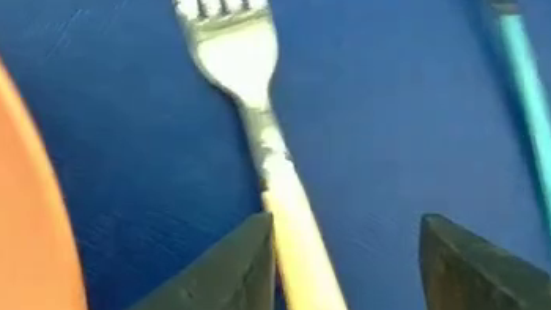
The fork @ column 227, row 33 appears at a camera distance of 15.2 centimeters.
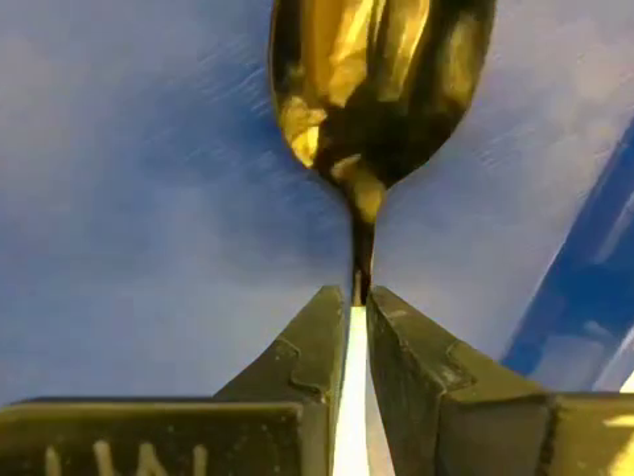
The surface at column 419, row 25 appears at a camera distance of 8.5 centimeters.
